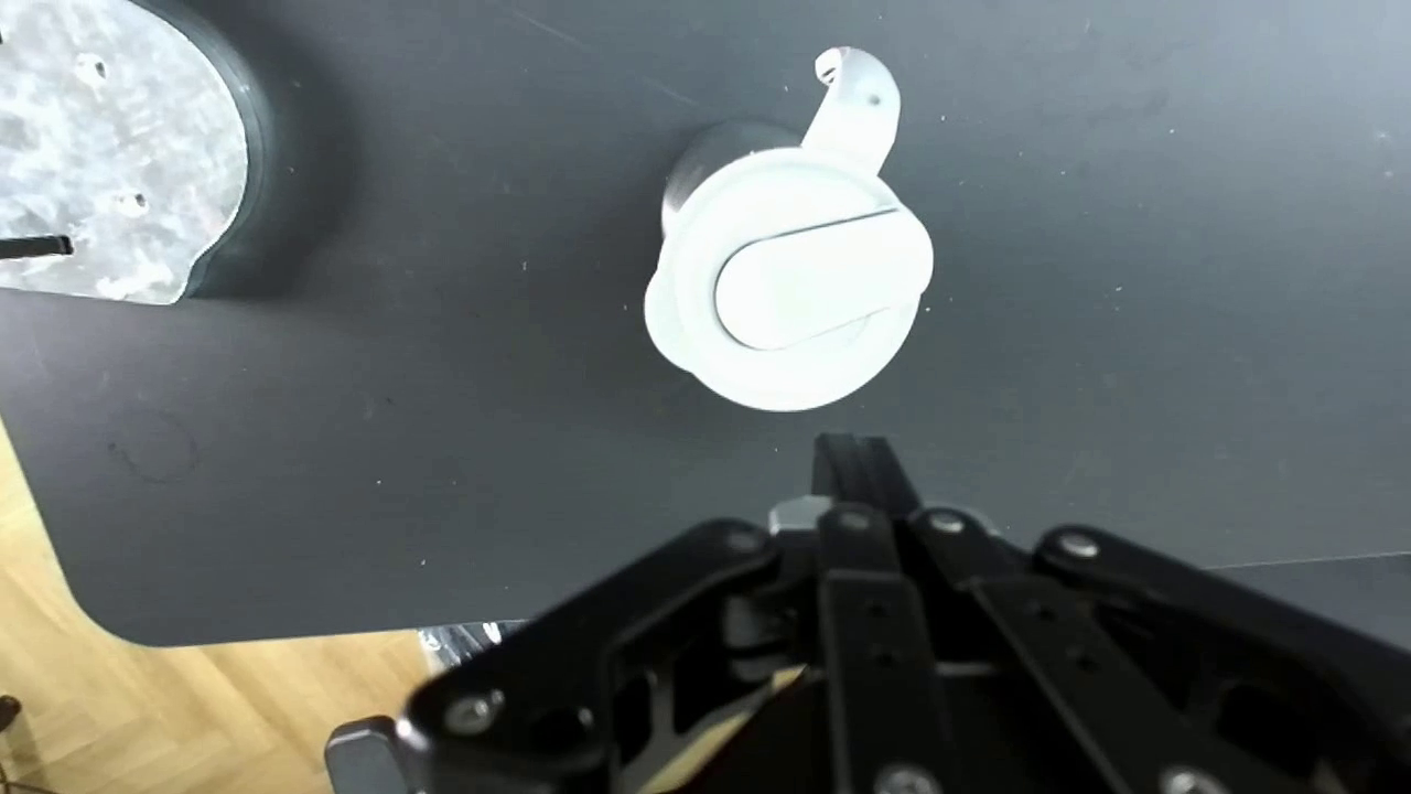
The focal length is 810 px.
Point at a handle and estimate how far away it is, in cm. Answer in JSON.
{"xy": [865, 116], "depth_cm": 26.9}
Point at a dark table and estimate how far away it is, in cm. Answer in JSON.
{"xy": [496, 506], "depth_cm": 56.2}
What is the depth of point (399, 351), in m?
0.523
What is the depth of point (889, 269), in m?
0.259
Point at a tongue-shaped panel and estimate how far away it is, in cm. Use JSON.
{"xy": [827, 277], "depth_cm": 25.9}
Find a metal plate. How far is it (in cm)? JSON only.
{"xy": [120, 154], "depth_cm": 45.3}
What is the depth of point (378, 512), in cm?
56.1
